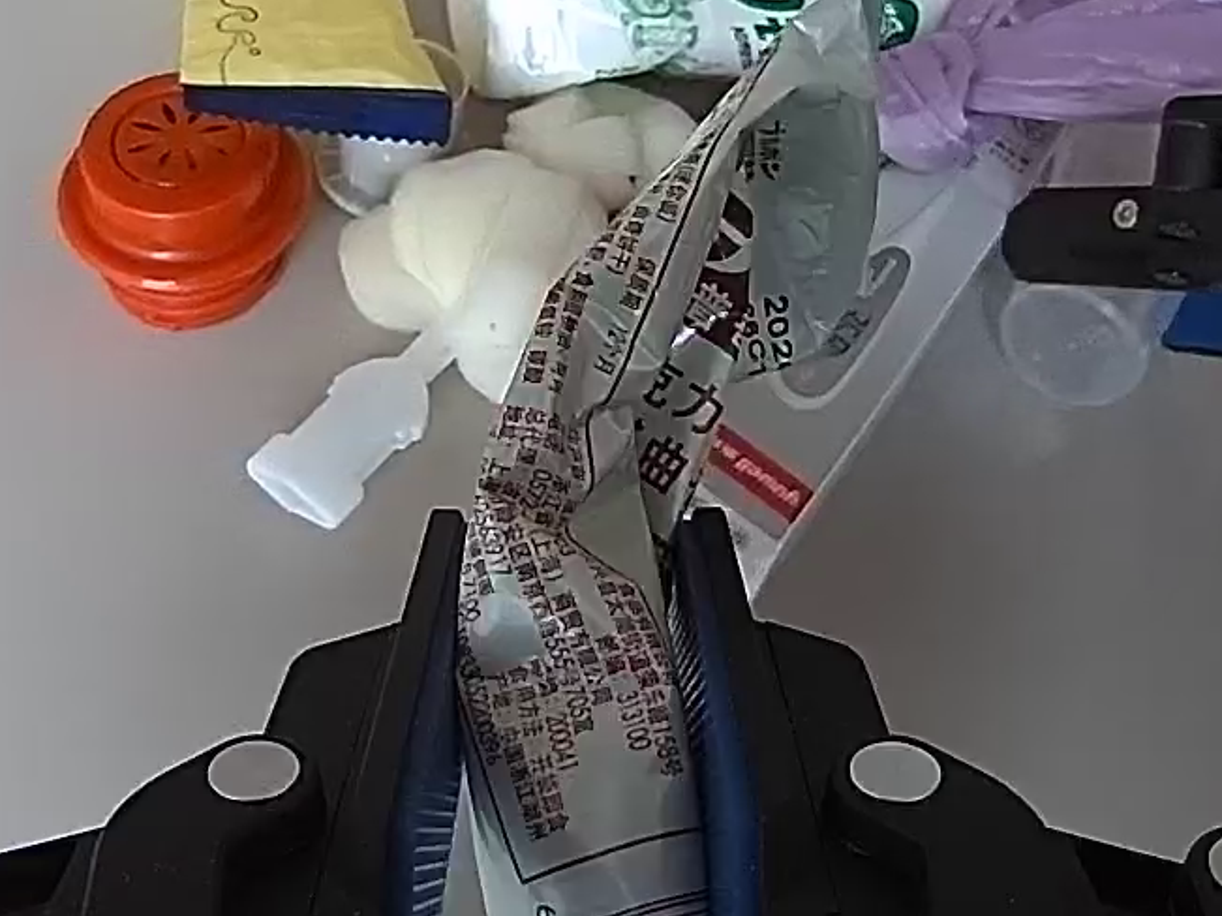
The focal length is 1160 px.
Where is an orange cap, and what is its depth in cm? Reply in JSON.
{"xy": [177, 205], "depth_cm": 17.7}
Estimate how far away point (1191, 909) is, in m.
0.063
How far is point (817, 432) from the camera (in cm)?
18.0
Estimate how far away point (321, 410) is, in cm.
18.2
